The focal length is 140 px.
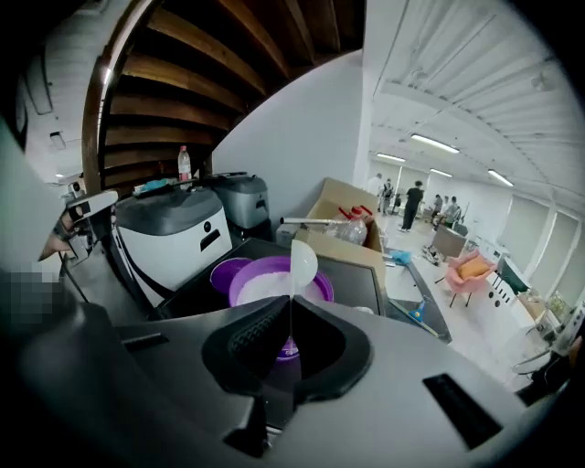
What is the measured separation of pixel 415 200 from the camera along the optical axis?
322.2 centimetres

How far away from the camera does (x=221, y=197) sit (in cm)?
102.2

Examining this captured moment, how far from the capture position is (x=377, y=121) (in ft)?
7.327

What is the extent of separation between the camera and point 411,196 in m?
3.249

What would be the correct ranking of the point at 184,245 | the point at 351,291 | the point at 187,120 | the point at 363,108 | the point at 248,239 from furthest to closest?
the point at 363,108 > the point at 187,120 > the point at 248,239 > the point at 184,245 > the point at 351,291

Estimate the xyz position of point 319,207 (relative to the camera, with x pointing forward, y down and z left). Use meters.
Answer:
(1.174, -0.203, -0.220)

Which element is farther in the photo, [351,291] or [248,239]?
[248,239]

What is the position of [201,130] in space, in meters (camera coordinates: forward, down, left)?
(1.138, -1.085, 0.998)

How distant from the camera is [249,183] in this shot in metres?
1.039

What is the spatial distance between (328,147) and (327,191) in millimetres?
423

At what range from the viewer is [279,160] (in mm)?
1322

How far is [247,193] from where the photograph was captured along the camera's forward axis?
103.2 cm

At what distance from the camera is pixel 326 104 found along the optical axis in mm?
992

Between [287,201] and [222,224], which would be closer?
[222,224]

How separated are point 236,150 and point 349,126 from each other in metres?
1.200

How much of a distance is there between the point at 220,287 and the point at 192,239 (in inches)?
10.75

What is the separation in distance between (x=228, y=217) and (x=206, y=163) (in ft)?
3.562
